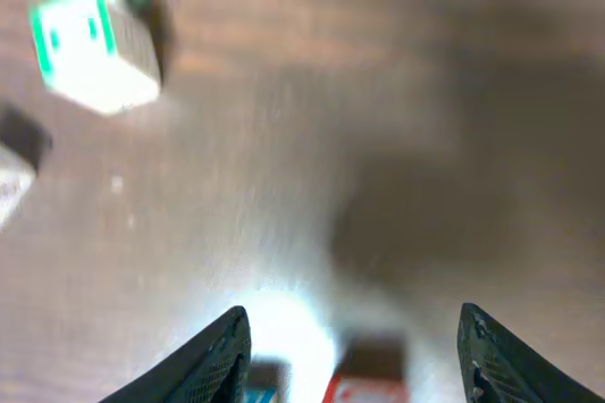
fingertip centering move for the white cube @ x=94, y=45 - Left 9 cm, up 7 cm
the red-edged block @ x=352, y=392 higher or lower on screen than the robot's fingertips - Lower
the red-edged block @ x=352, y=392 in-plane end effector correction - Right 0 cm, down 6 cm
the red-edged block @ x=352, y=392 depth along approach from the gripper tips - 3 cm
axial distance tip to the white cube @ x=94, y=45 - 8 cm
